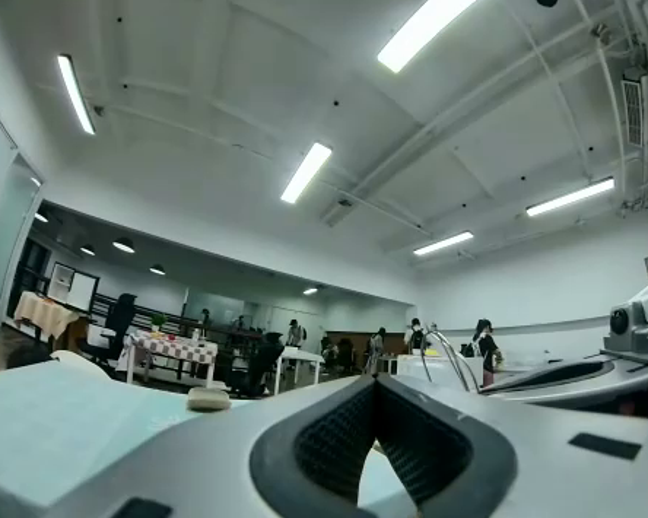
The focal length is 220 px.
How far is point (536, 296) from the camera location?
2.746m

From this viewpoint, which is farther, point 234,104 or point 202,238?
point 202,238

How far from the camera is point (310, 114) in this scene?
2.550 m

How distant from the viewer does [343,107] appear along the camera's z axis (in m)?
2.347

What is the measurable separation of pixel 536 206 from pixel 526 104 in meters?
1.263

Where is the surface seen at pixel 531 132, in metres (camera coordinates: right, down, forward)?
(2.317, -1.556, 1.655)

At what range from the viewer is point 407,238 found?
14.421 feet

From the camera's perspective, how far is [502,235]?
10.566 feet

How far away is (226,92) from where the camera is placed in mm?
2436

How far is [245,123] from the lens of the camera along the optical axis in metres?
2.862

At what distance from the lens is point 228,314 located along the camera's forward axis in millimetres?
5960

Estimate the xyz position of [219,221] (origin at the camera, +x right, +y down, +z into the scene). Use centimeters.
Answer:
(-177.1, -64.0, 366.3)

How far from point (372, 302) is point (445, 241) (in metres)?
3.112

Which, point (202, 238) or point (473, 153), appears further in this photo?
point (202, 238)

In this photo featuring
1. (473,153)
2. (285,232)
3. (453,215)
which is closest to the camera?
(473,153)

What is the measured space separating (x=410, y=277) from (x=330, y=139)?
385.7cm

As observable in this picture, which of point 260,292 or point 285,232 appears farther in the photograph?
point 260,292

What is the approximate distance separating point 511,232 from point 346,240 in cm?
329.0

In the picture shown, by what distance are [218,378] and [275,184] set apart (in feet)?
10.605

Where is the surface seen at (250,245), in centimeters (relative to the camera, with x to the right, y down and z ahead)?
(-127.0, -22.9, 380.7)

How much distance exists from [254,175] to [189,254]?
3.454 m

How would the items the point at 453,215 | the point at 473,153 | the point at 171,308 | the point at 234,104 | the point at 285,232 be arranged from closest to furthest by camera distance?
the point at 473,153 → the point at 234,104 → the point at 453,215 → the point at 285,232 → the point at 171,308

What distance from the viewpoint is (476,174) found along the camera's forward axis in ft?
8.056
